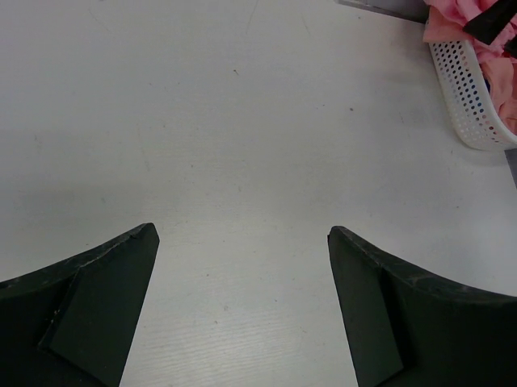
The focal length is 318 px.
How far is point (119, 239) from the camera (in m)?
0.12
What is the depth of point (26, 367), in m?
0.07
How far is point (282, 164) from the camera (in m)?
0.46
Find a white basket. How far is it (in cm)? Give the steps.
Pixel: (465, 88)
Edges: (440, 42), (494, 150)
Size in pixels = √((494 - 440)² + (150 - 42)²) = 121 px
Actual size ≈ 23.4 cm
Depth = focal length · actual size / size in pixels = 318 · 23.4 / 121 = 61.5 cm
